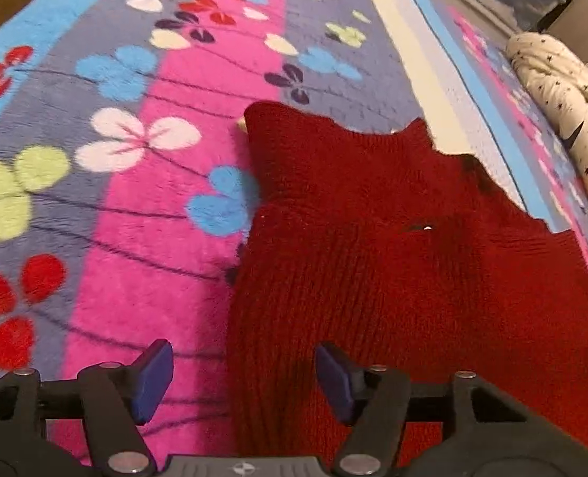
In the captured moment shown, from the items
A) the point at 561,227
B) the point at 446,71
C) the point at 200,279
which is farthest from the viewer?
the point at 446,71

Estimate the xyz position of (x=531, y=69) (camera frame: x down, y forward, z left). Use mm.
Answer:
(-610, 1143, -879)

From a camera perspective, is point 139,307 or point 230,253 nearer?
point 139,307

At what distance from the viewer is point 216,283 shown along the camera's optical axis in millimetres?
209

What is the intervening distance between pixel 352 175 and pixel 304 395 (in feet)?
0.454

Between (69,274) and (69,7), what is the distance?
0.933ft

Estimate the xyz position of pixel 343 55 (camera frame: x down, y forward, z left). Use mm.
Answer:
(-235, 468, -69)

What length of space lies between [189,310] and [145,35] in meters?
0.260

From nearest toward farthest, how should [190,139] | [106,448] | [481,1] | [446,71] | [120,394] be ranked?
[106,448] → [120,394] → [190,139] → [446,71] → [481,1]

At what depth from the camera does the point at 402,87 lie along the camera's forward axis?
50.0cm

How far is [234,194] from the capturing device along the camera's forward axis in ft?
0.817

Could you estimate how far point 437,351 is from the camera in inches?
7.02

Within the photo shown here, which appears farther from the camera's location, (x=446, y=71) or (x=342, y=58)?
(x=446, y=71)

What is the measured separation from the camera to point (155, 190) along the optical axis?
0.221 m

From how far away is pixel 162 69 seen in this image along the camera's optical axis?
11.24 inches

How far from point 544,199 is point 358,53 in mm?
406

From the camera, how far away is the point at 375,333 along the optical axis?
0.175 m

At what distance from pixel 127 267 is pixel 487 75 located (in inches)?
41.15

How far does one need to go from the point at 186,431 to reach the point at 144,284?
0.251 feet

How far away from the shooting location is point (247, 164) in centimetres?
27.0

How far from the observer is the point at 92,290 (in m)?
0.172

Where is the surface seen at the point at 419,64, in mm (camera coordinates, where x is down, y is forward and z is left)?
(-297, 607, -221)

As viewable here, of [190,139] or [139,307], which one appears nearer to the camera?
[139,307]
